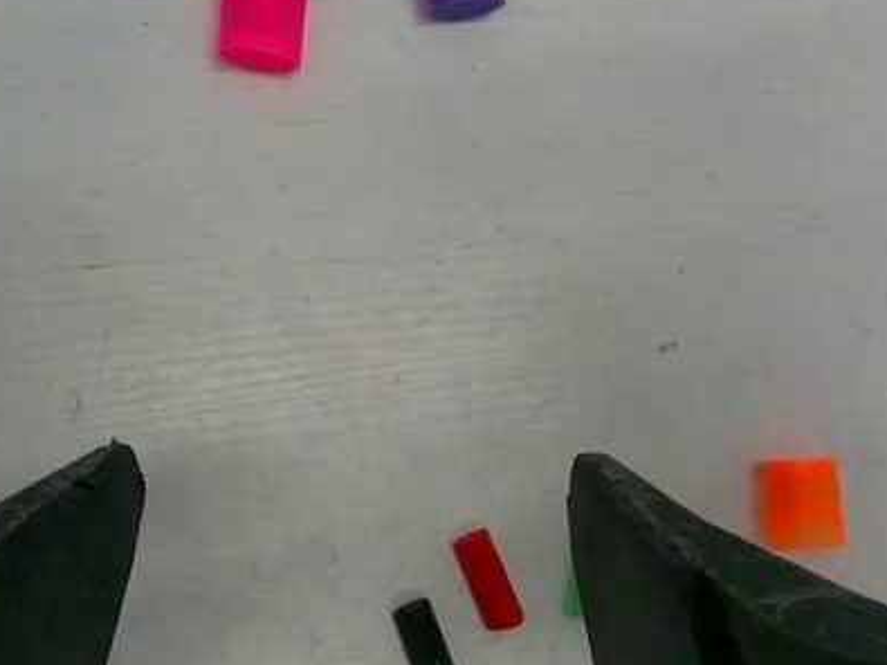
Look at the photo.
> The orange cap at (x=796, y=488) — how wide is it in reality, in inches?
roughly 1.1 inches
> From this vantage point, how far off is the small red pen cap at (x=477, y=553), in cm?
roughly 27.4 centimeters
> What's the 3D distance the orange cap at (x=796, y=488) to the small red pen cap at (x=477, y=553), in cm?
roughly 11.6 centimeters
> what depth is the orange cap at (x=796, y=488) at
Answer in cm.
roughly 29.9 centimeters
